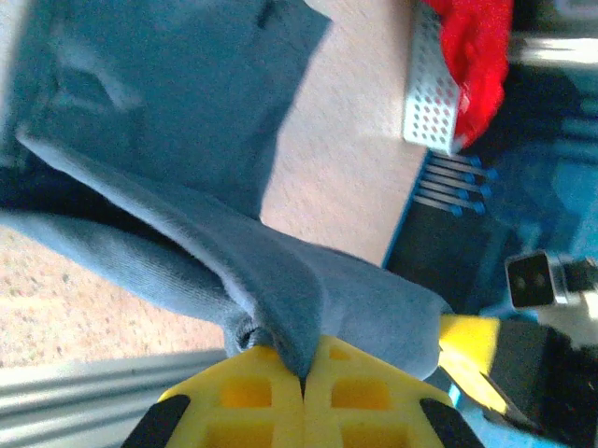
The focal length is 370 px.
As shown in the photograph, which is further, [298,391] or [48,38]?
[48,38]

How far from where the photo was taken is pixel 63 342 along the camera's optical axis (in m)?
0.253

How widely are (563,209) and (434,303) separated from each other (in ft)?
1.973

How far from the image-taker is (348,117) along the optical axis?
18.46 inches

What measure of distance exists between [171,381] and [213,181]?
0.676 ft

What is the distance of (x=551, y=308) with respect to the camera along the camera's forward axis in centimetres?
25.6

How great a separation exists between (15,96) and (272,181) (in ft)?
0.763

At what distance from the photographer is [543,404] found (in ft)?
0.714

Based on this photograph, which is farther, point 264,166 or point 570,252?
point 570,252

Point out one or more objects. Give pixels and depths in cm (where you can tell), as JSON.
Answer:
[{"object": "white perforated basket", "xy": [432, 85], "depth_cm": 54.8}, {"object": "cloth", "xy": [280, 280]}]

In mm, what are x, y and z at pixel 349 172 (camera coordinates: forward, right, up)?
(517, 72, 73)

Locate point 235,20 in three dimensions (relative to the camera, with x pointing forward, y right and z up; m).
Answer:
(0.271, -0.047, 0.153)

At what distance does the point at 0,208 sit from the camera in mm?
189

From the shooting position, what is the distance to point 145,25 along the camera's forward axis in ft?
0.730

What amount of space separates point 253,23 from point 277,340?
276 millimetres

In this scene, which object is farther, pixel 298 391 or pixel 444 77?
pixel 444 77

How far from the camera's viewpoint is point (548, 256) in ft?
0.863

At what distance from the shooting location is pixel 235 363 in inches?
2.94
